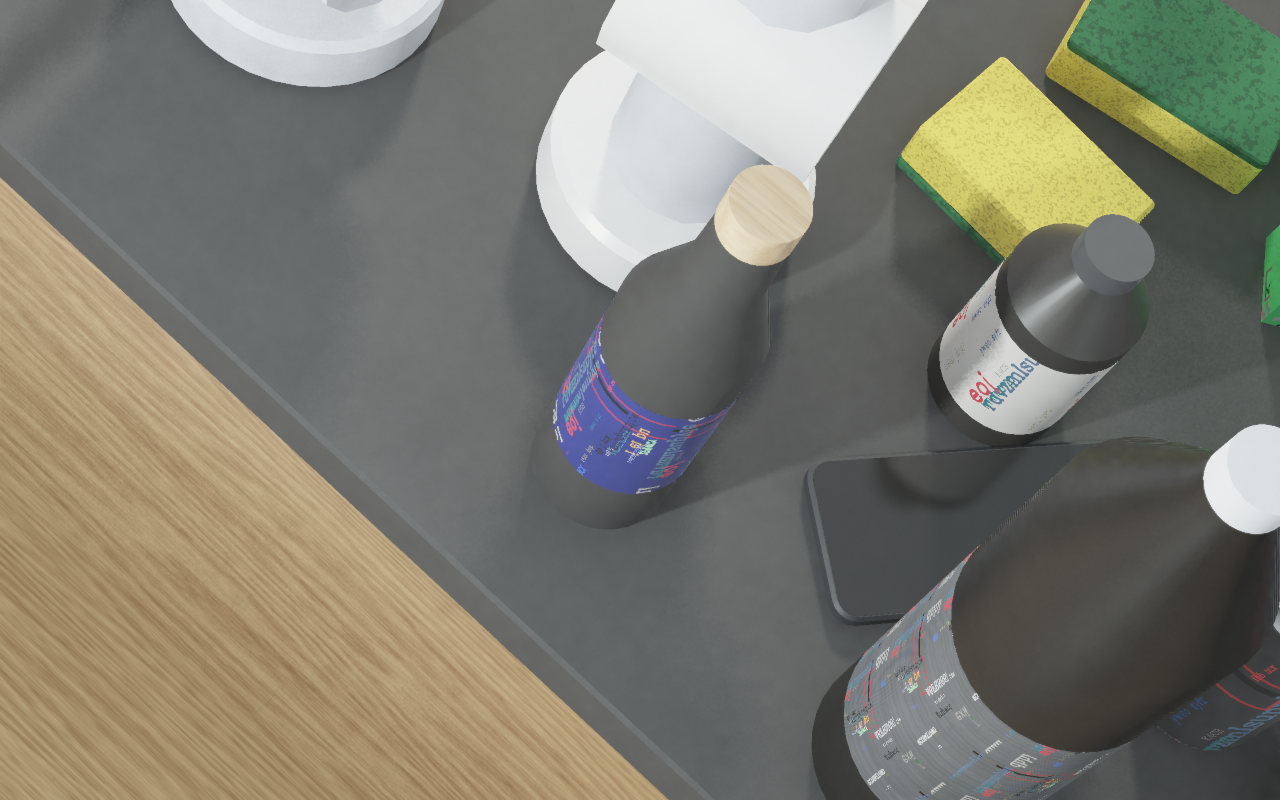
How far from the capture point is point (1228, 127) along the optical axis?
1220 millimetres

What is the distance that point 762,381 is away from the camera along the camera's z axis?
1138mm

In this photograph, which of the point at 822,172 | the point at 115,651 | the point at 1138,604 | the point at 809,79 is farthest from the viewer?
the point at 115,651

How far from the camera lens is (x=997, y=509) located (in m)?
1.13

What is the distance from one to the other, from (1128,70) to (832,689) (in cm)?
33.7

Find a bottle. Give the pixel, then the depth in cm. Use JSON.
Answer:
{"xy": [1066, 628], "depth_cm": 86.4}

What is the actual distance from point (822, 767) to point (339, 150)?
12.97 inches

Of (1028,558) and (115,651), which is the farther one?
(115,651)

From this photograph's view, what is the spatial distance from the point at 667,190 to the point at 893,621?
0.20 metres

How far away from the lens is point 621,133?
1106 millimetres

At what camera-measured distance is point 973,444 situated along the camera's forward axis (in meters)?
1.15

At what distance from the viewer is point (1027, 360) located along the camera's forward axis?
3.569 feet

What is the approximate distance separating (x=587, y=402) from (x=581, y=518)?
0.08 m

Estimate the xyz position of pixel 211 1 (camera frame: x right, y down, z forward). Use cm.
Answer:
(-17.8, -16.6, 110.4)

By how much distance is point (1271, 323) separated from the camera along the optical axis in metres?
1.22

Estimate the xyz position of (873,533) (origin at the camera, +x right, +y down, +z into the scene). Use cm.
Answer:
(9.8, 5.6, 111.3)

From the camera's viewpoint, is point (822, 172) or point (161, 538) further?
point (161, 538)

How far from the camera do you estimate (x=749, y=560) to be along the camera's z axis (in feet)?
3.62
